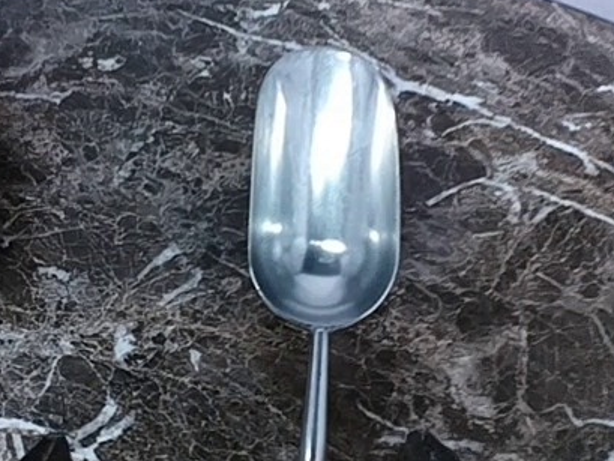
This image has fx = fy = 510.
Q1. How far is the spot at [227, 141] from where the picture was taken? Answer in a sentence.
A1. It's roughly 256 mm from the lens.

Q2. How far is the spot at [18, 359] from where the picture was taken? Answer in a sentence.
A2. It's roughly 189 mm from the lens.

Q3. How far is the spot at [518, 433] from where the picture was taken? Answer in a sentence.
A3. It's roughly 208 mm from the lens.

